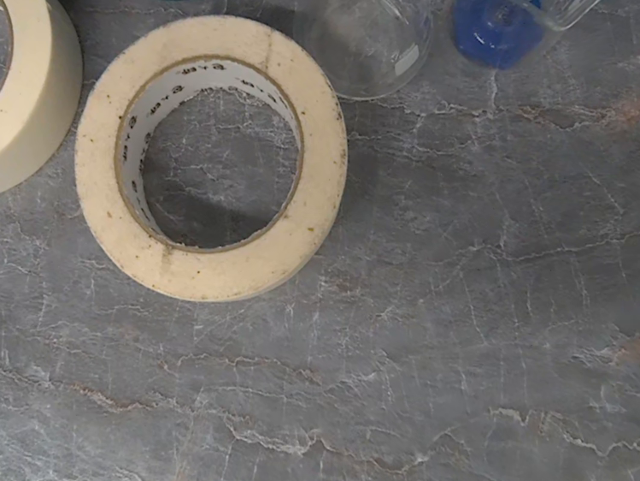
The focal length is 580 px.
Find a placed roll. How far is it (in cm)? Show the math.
Location: (203, 52)
Opposite edges: (211, 16), (211, 300)
Size in pixels = 300 - 16 = 284 px
True size ≈ 11.6 cm
Depth = focal length · true size / size in pixels = 580 · 11.6 / 284 = 23.7 cm
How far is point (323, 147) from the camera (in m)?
0.24
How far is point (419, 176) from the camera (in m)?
0.27
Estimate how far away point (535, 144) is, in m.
0.27
